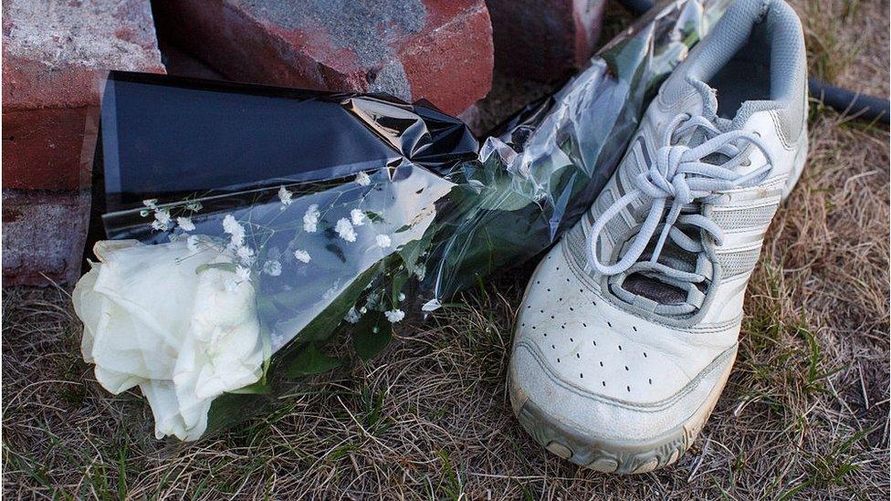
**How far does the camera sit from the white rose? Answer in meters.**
0.535 meters

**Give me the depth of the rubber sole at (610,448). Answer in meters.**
0.579 meters

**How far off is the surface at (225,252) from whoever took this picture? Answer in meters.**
0.553 meters

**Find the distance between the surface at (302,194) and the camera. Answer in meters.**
0.564 meters

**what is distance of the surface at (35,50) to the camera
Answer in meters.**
0.627 meters

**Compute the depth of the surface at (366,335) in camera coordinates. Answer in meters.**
0.605 meters

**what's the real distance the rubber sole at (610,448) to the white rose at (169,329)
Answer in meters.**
0.212 meters

